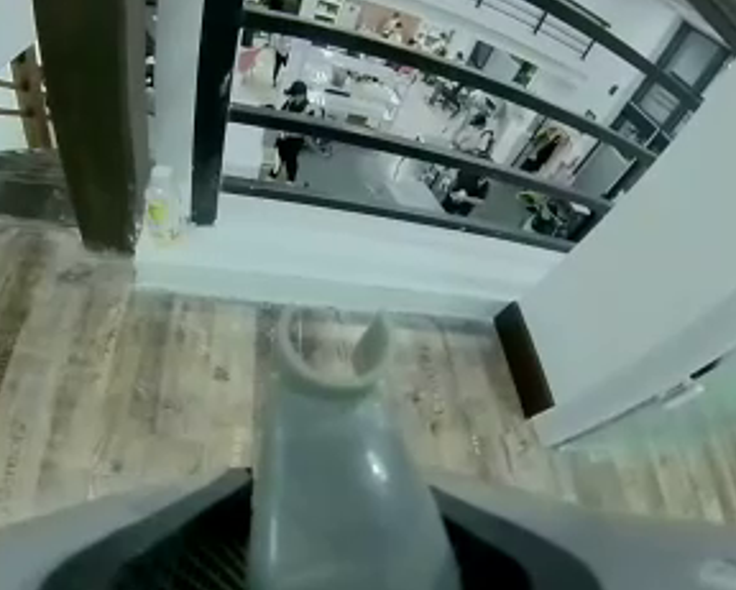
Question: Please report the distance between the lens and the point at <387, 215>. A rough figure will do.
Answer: approx. 980 millimetres

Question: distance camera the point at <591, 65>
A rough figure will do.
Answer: approx. 5437 millimetres

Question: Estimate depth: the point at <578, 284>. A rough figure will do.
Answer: approx. 959 millimetres

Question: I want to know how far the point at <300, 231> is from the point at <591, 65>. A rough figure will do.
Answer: approx. 6869 millimetres

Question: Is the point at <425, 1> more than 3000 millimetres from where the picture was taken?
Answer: yes

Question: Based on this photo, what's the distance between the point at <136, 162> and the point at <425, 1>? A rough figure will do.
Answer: approx. 5968 millimetres

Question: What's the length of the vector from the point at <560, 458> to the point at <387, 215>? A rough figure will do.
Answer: approx. 825 millimetres

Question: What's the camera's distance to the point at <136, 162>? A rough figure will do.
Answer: approx. 695 millimetres

